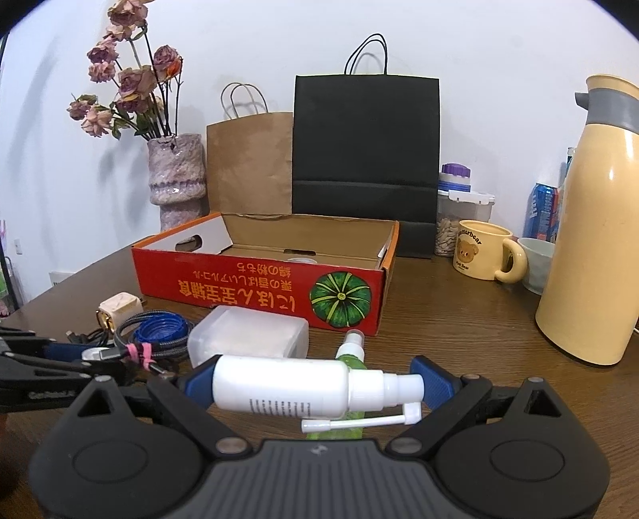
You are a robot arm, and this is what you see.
[request] quick q: the cream mug seen at (x=485, y=251) under 10 in from the cam? Format: JSON
[reply] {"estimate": false}
[request] The point at (x=253, y=248) — depth, in inches? Format: JSON
[reply] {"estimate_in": 21.4}
[request] Of the point at (x=531, y=167) and the white spray bottle seen at (x=287, y=385), which lies nearer to the camera? Format: JSON
[reply] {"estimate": "white spray bottle seen at (x=287, y=385)"}
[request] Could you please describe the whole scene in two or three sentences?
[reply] A dark gripper with blue pads holds a white bottle above a cluttered brown wooden table. On the table are an open red box, a clear plastic container, coiled cables, a mug and a tall flask. Paper bags and a vase of dusty pink flowers stand near a white wall.
[request] The point at (x=85, y=234) farther than the point at (x=172, y=238) by, in inches? Format: JSON
[reply] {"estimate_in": 14.8}
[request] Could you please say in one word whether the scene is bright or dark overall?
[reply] Bright
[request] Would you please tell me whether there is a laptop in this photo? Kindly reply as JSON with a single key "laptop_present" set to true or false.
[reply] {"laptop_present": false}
